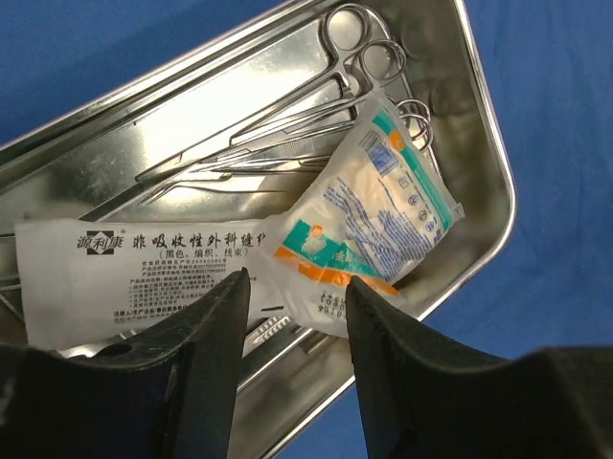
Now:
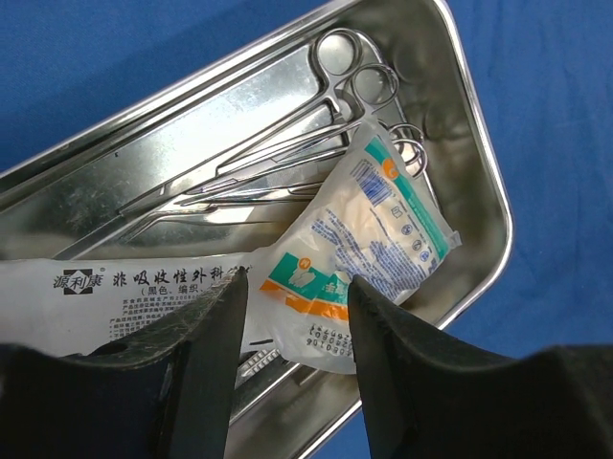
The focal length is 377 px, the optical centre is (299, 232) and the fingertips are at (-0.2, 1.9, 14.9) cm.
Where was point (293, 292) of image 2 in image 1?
[305, 259]
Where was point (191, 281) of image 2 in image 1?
[206, 246]
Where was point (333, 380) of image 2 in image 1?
[342, 346]
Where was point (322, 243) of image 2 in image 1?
[333, 211]
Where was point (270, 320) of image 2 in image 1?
[282, 287]
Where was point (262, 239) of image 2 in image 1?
[275, 207]
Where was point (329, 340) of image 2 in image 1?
[339, 307]
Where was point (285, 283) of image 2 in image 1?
[298, 250]
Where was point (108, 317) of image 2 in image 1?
[128, 278]
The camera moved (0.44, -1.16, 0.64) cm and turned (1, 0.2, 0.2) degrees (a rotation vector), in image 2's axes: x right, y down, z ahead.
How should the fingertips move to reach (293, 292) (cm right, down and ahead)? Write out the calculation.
Same point in image 1: (305, 259)
Lens distortion: small
Without the rotation = (305, 259) rotated by (-1, -0.2, -0.2) degrees = (304, 266)
Shift in y = 266 − 292 = -26 px
Pixels from centre = 266 − 232 = 34 px
Depth = (focal length × move down − pixels from centre × move ahead) ÷ shift = (377 × (-1.16) − 34 × 0.64) ÷ (-26) = (-437.32 − 21.76) ÷ (-26) = -459.08 ÷ (-26) = 17.7 cm
Right of the camera = (x − centre x) × depth ÷ focal length = (293 − 299) × 17.7 ÷ 377 = -0.3 cm
Down from the camera = (y − centre y) × depth ÷ focal length = (292 − 232) × 17.7 ÷ 377 = 2.8 cm
From the fingertips = (right, down, depth) − fingertips = (-0.3, 2.8, 17.7) − (-0.2, 1.9, 14.9) = (-0.1, 0.9, 2.8) cm
Between the fingers? no
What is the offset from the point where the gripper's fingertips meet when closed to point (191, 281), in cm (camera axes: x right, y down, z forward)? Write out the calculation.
Same point in image 1: (206, 246)
Lens distortion: small
Without the rotation = (206, 246) rotated by (-1, -0.2, -0.2) degrees = (205, 253)
Shift in y = 253 − 281 = -28 px
Pixels from centre = 253 − 232 = 21 px
Depth = (focal length × move down − pixels from centre × move ahead) ÷ shift = (377 × (-1.16) − 21 × 0.64) ÷ (-28) = (-437.32 − 13.44) ÷ (-28) = -450.76 ÷ (-28) = 16.1 cm
Right of the camera = (x − centre x) × depth ÷ focal length = (191 − 299) × 16.1 ÷ 377 = -4.6 cm
Down from the camera = (y − centre y) × depth ÷ focal length = (281 − 232) × 16.1 ÷ 377 = 2.1 cm
From the fingertips = (right, down, depth) − fingertips = (-4.6, 2.1, 16.1) − (-0.2, 1.9, 14.9) = (-4.4, 0.2, 1.2) cm
Between the fingers? maybe
